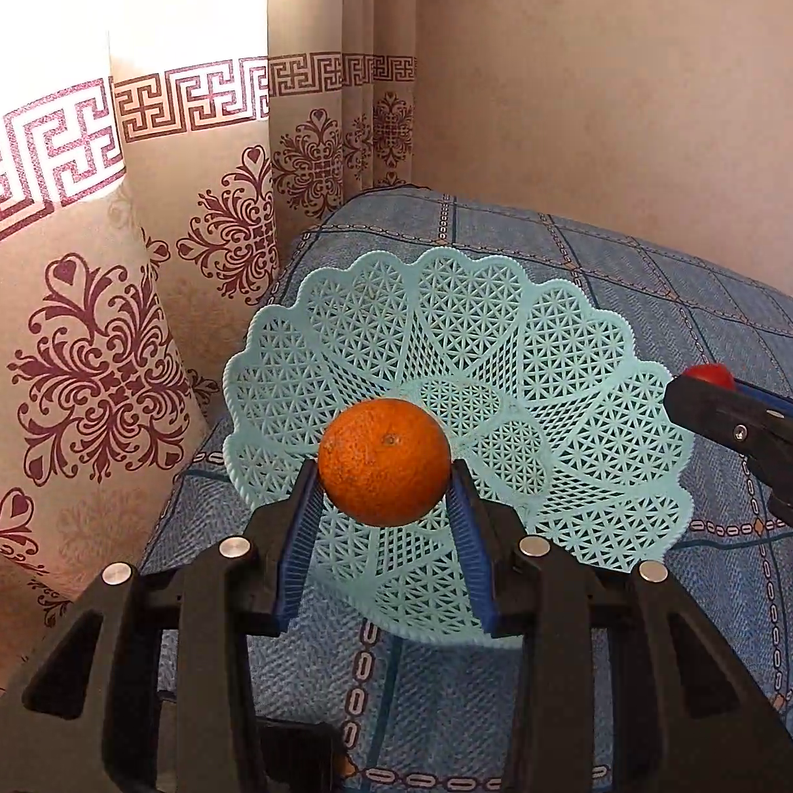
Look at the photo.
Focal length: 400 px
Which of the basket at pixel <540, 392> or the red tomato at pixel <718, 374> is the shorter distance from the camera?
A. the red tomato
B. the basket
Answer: A
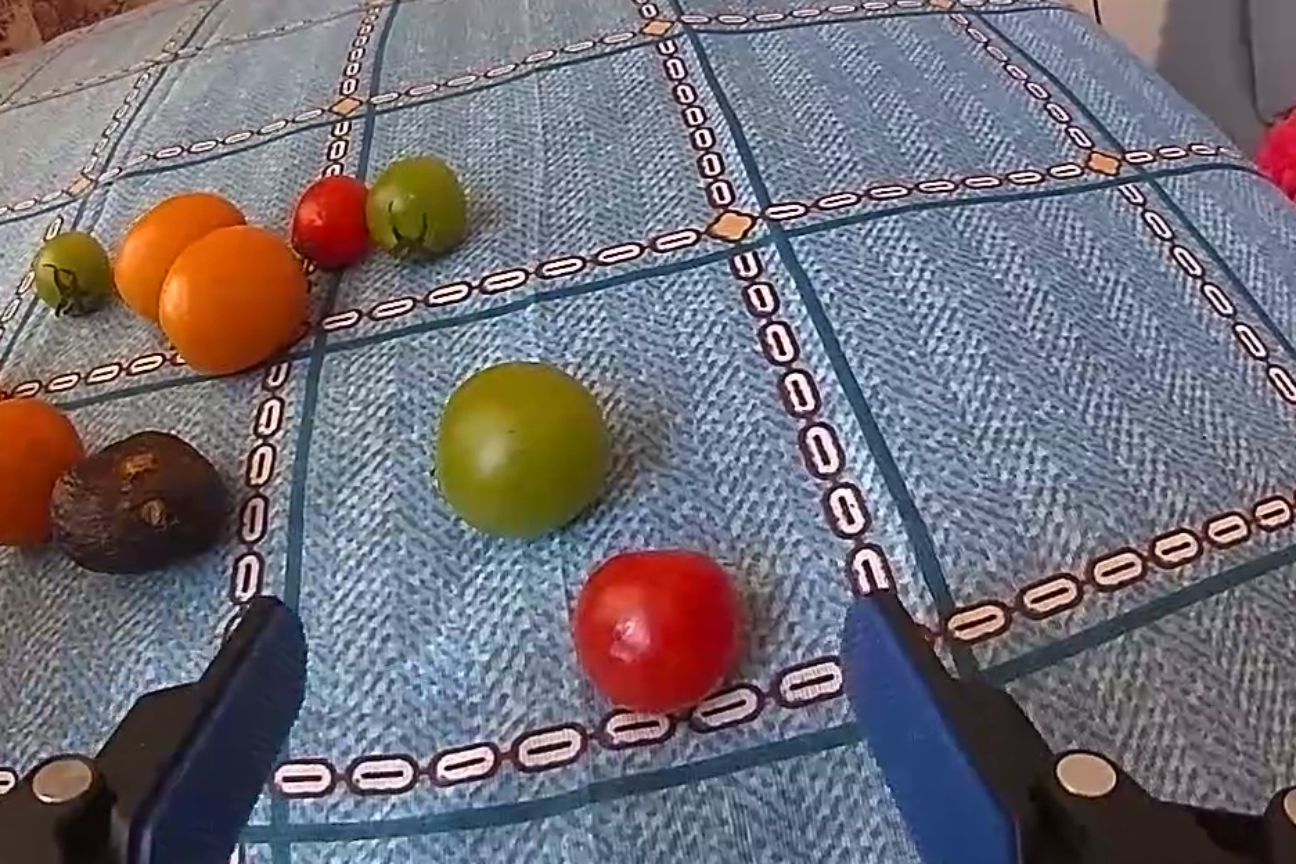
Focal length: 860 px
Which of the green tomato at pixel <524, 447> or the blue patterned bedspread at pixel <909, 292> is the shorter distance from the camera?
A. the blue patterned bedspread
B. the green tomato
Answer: B
